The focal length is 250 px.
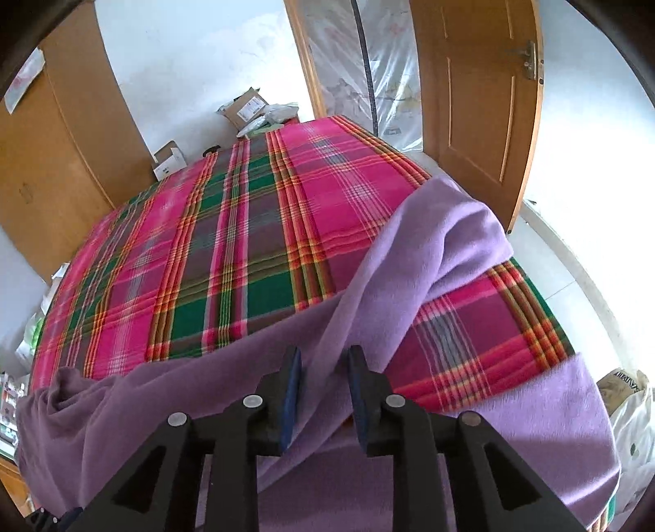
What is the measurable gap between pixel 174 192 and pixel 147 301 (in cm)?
27.5

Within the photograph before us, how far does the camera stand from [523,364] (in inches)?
4.49

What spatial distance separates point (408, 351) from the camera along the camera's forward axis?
0.459 feet

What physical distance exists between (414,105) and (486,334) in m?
1.974

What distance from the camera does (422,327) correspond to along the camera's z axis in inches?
5.79

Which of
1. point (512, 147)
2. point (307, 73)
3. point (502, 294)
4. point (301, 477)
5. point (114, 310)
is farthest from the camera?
point (307, 73)

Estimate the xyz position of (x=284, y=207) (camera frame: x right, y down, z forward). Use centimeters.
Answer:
(-4.3, -8.5, 25.7)

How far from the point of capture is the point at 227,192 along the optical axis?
31.5 centimetres

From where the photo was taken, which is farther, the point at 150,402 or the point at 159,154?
the point at 159,154

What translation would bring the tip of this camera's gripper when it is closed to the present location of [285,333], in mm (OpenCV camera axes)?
(-23, -10, 9)

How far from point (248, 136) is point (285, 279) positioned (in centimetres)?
107.3

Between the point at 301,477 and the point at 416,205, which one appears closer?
the point at 301,477

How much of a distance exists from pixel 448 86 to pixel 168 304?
1.686 m

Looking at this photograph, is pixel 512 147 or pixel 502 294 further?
pixel 512 147

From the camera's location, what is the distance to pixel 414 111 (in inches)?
57.72

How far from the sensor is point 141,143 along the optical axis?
3.107 feet

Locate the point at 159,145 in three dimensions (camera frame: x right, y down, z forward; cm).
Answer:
(-94.7, -80.7, 103.7)

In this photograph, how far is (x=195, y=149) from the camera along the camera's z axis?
1.131 metres

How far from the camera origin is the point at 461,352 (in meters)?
0.131

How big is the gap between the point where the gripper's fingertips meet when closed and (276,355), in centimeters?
2.8

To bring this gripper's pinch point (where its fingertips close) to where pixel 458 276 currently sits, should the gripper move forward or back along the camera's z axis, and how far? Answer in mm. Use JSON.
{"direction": "forward", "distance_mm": 26}

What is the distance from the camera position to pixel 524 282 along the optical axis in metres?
0.147

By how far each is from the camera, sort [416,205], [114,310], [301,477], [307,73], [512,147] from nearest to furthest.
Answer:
1. [301,477]
2. [416,205]
3. [114,310]
4. [512,147]
5. [307,73]

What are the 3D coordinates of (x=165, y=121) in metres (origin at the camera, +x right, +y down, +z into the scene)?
(-0.871, -0.905, 0.941)

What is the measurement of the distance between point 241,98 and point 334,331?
51.47 inches

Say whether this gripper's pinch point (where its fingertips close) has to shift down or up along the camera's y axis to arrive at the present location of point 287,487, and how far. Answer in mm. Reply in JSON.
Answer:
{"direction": "down", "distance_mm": 70}

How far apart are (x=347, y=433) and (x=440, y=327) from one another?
8.5 cm
